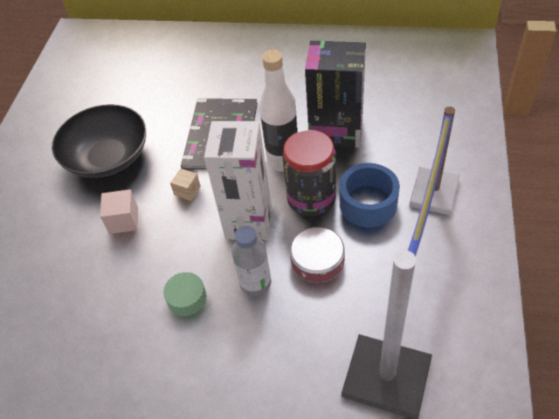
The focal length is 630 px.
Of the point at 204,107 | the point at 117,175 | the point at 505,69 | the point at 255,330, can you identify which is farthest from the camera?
the point at 505,69

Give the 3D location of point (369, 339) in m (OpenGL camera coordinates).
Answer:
(0.126, -0.183, -0.883)

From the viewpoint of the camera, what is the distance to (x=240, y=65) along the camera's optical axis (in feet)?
4.215

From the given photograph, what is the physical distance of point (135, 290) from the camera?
979mm

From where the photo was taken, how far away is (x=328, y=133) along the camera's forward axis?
3.631ft

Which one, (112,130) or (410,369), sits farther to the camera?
(112,130)

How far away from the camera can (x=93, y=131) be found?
1.184 m

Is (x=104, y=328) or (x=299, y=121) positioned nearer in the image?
(x=104, y=328)

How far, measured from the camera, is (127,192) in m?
1.037

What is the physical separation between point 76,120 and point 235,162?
0.450m

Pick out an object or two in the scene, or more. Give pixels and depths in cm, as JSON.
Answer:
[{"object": "box", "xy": [335, 90], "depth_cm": 102.3}, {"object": "cap", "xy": [184, 293], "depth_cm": 93.5}, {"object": "jar", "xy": [310, 172], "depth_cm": 95.1}, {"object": "can", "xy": [317, 255], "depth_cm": 95.0}]

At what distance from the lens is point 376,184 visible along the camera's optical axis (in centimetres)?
106.0

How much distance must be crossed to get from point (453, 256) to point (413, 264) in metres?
0.379

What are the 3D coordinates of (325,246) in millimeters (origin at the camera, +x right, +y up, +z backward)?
(70, -57, -959)

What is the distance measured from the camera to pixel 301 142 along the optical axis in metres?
0.968

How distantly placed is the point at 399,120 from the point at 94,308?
24.75 inches

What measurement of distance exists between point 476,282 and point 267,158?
406 mm

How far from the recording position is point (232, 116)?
1183mm
